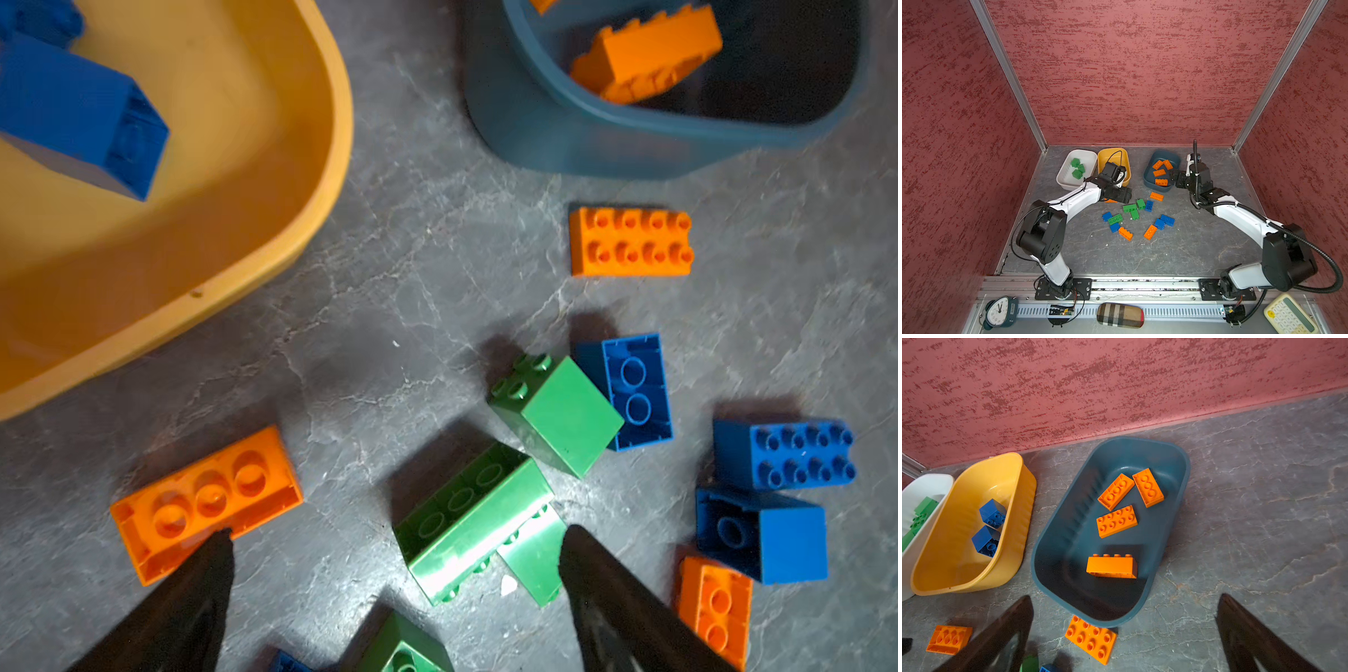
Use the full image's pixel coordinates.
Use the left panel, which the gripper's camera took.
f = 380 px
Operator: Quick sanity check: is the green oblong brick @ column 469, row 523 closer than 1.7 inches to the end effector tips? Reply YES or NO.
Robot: NO
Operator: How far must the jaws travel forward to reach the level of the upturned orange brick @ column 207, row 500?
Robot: around 1.8 inches
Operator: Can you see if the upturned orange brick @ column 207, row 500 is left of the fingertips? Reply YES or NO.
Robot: YES
